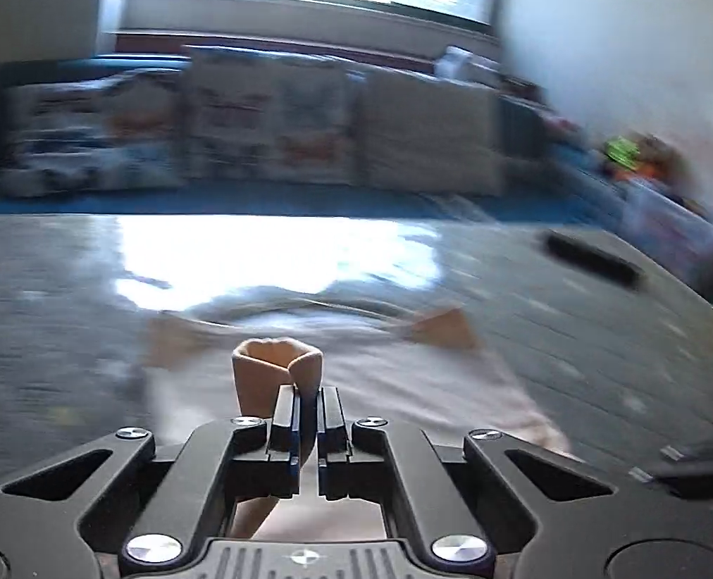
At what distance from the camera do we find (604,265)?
692 millimetres

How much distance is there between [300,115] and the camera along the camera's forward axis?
1.767m

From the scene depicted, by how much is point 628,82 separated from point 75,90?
2189 millimetres

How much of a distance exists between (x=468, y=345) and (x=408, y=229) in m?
0.269

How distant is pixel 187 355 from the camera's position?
1.254ft

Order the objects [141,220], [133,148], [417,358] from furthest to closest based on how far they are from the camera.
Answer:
[133,148]
[141,220]
[417,358]

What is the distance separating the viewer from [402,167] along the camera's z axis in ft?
6.353

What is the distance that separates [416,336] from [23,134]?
1593 mm

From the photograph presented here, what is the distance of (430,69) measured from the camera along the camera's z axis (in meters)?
2.342

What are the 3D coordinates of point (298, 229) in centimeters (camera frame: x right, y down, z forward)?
(-7.0, -7.2, 63.0)

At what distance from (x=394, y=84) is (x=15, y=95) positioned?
1.396 meters

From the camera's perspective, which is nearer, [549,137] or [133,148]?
[133,148]

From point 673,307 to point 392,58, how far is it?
6.454 feet

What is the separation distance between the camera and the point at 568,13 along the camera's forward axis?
2.196m

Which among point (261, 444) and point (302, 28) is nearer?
point (261, 444)

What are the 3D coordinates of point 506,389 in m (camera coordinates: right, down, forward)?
(0.126, 0.084, 0.421)

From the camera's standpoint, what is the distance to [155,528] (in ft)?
0.211

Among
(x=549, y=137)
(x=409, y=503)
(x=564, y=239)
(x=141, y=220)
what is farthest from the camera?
(x=549, y=137)

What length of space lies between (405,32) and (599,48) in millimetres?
1061

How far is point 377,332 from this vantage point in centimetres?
46.2

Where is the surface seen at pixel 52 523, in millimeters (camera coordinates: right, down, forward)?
(-41, 33, 58)

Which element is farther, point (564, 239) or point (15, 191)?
point (15, 191)

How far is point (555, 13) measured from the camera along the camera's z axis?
2288 millimetres
